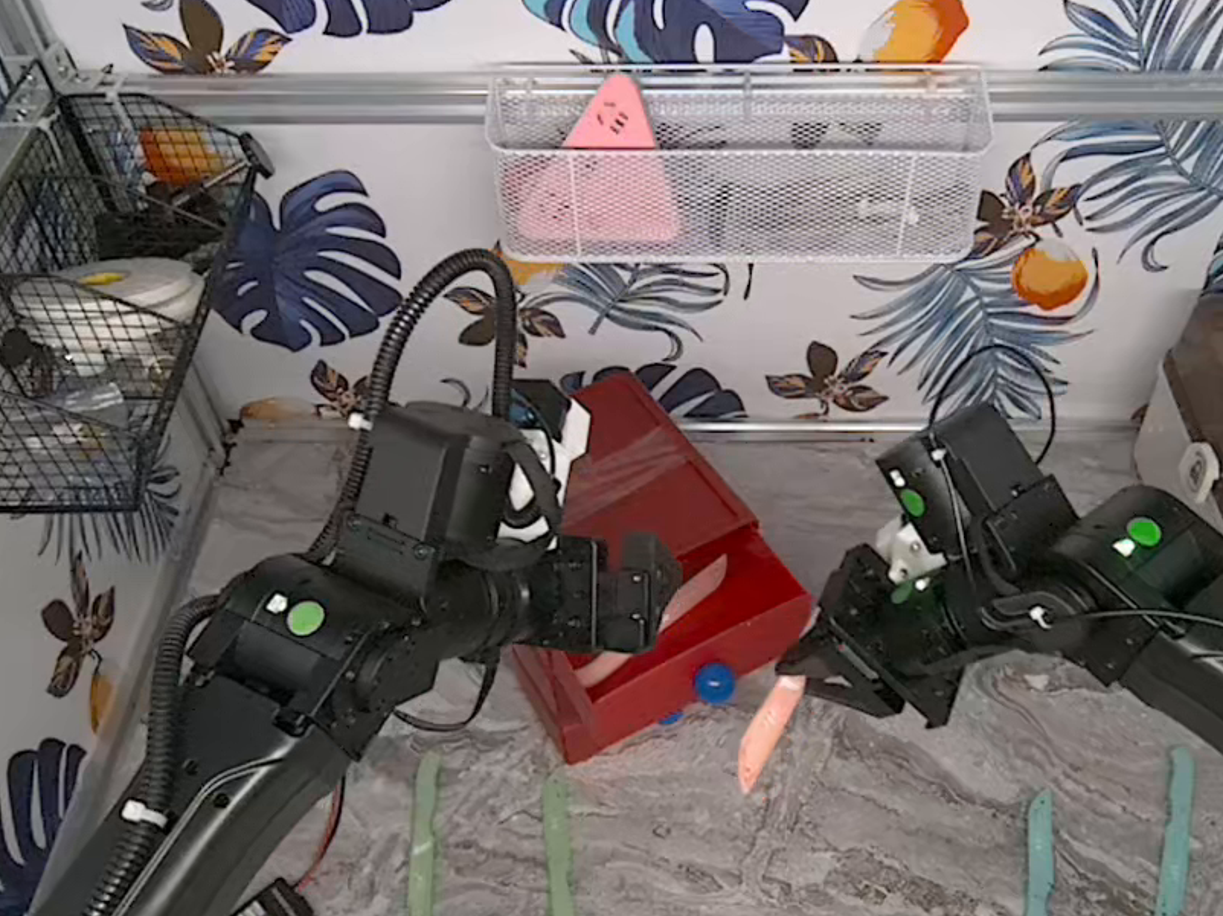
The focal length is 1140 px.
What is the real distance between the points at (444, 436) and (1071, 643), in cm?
29.8
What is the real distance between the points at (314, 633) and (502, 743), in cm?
54.8
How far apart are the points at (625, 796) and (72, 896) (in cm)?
58.4
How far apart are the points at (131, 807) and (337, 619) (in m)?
0.103
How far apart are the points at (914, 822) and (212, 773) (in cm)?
65.2
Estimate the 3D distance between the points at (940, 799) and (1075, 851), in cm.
11.6
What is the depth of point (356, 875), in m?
0.924
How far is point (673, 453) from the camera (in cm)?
91.8
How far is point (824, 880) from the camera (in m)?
0.924
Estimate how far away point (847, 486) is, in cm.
119.9
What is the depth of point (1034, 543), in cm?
55.8
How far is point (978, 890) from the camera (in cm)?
91.8
